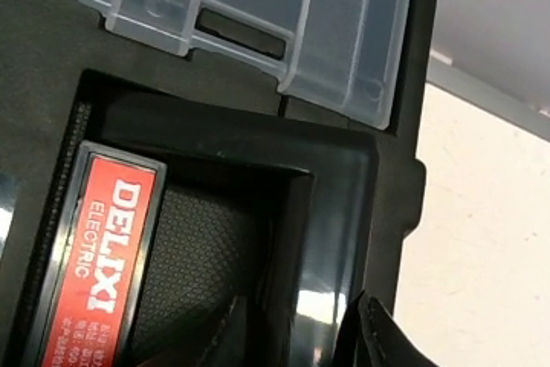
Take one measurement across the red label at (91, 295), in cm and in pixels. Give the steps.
True size ≈ 1.4 cm
Edge pixels: (61, 288), (125, 303)
Size in pixels = √((125 − 61)² + (303 − 288)²) = 66 px
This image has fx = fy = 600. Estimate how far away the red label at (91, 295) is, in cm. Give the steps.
Depth = focal length × true size / size in pixels = 600 × 1.4 / 66 = 12.7 cm
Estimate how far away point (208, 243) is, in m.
0.149
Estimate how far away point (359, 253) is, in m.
0.140
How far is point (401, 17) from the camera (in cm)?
17.4
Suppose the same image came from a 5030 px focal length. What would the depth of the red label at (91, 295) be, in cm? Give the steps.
Depth = focal length × true size / size in pixels = 5030 × 1.4 / 66 = 106.7 cm
